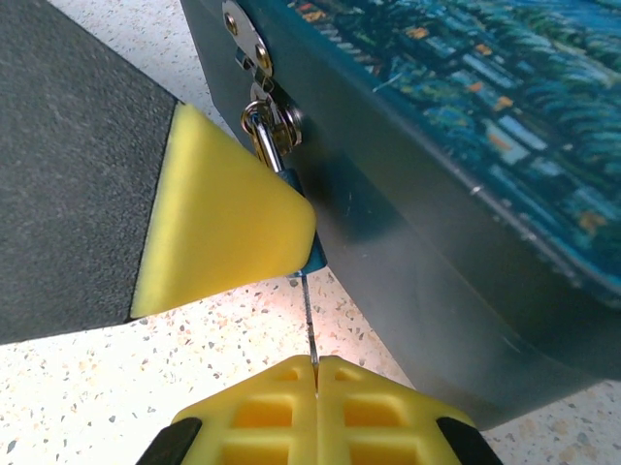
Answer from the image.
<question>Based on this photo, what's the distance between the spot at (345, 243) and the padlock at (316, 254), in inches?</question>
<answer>Around 0.9 in.</answer>
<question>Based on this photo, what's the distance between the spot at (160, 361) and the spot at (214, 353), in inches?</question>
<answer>Around 1.0 in.</answer>
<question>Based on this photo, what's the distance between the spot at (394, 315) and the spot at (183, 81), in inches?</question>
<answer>Around 8.1 in.</answer>
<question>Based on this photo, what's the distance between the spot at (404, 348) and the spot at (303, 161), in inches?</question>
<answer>Around 2.4 in.</answer>
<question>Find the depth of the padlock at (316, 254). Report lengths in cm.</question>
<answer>Around 9.1 cm.</answer>
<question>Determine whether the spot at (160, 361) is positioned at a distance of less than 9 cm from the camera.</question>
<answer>No.</answer>
